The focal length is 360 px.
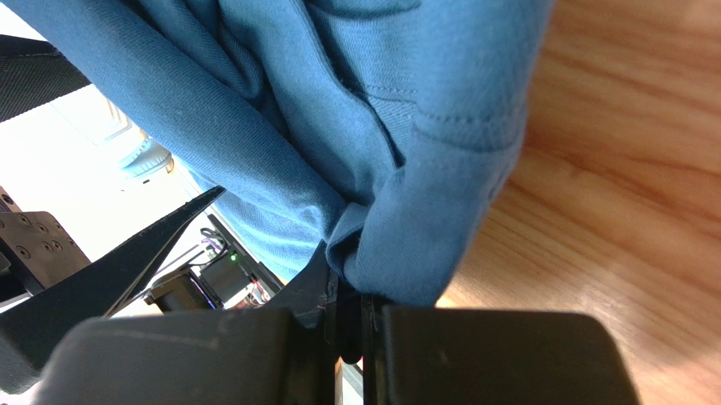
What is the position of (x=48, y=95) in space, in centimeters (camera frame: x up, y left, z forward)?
(5.1, 14.8, 17.3)

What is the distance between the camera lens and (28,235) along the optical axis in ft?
0.498

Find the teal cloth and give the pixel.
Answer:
(405, 253)

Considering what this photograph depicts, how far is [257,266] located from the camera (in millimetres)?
525

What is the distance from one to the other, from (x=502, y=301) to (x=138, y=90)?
0.134 m

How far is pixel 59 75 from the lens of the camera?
16.5cm

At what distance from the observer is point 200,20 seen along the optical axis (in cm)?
12.6

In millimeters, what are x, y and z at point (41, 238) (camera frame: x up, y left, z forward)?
(-16, 139, 159)

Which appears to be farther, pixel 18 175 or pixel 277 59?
pixel 18 175

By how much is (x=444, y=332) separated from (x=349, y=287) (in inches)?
2.71

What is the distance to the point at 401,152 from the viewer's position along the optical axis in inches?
4.14

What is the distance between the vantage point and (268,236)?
0.180 metres

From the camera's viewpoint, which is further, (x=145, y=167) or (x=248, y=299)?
(x=248, y=299)

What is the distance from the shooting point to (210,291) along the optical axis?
51.7cm

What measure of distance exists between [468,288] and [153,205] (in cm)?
78.2

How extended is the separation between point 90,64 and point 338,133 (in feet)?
0.278

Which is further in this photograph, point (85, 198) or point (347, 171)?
point (85, 198)

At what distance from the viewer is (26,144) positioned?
0.540m
